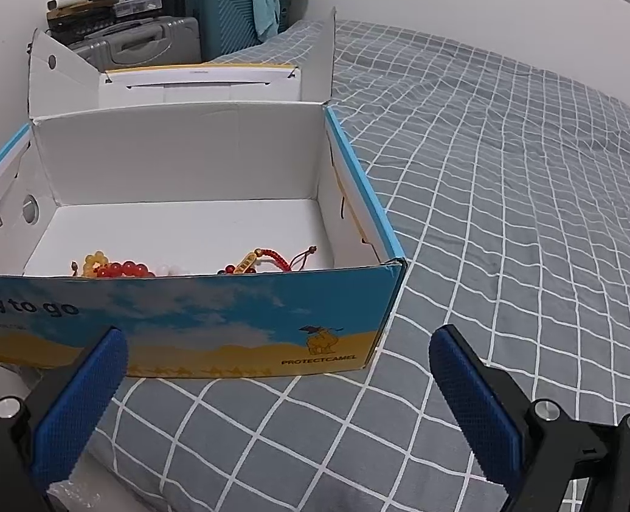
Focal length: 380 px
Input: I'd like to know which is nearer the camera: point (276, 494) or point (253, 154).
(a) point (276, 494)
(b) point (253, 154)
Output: a
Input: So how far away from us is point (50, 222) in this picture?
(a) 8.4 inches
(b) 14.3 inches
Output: b
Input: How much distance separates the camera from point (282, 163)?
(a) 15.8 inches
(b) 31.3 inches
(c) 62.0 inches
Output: a
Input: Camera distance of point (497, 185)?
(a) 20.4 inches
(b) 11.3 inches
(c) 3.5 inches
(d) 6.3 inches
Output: a
